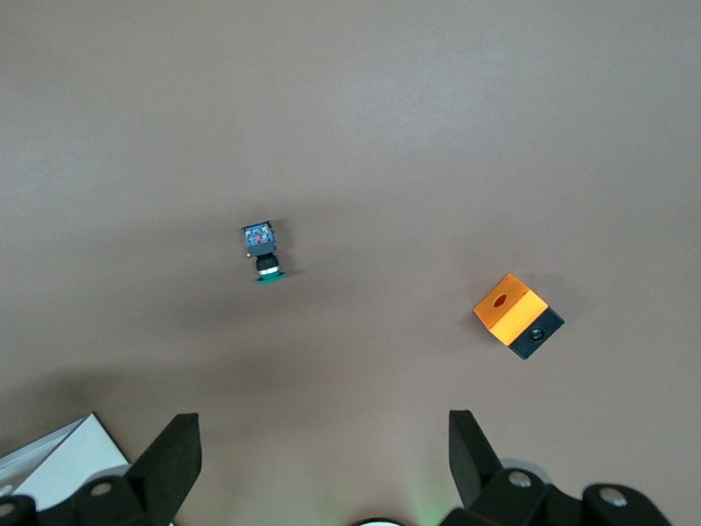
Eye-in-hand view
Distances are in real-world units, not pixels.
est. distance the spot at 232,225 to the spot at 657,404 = 690 mm.
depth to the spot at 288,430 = 655 mm.
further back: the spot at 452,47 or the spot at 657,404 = The spot at 657,404.
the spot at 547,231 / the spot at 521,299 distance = 117 mm.
